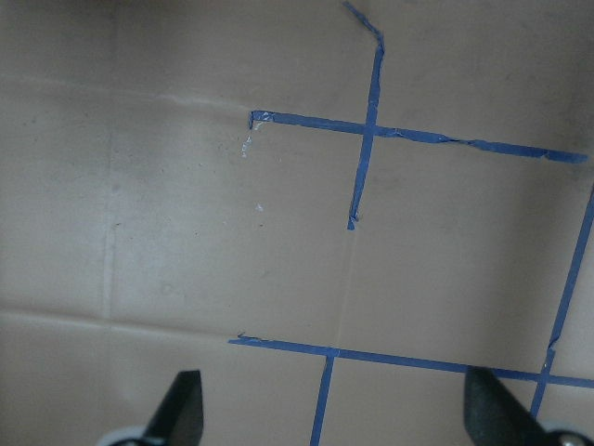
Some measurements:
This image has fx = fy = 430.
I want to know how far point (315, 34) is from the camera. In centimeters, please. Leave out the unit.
40.8
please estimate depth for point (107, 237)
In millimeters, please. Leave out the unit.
449
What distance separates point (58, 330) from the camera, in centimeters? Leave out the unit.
47.1
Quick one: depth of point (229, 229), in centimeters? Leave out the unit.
44.7
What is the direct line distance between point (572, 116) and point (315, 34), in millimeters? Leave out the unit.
263
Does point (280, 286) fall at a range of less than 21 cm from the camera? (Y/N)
N
